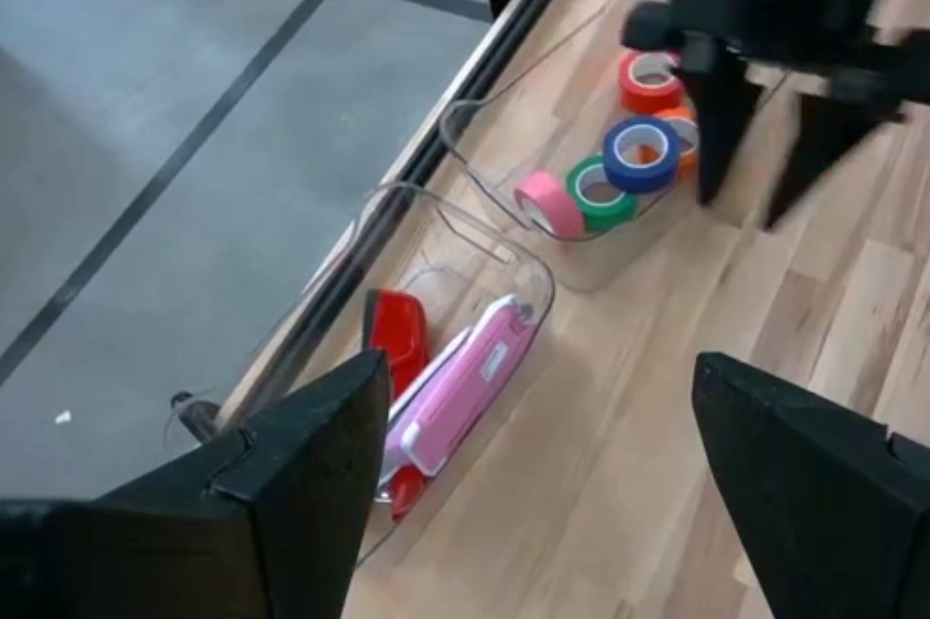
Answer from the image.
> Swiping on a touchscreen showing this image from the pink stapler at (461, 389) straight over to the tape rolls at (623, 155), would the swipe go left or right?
right
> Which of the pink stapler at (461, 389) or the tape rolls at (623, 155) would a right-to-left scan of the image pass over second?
the pink stapler
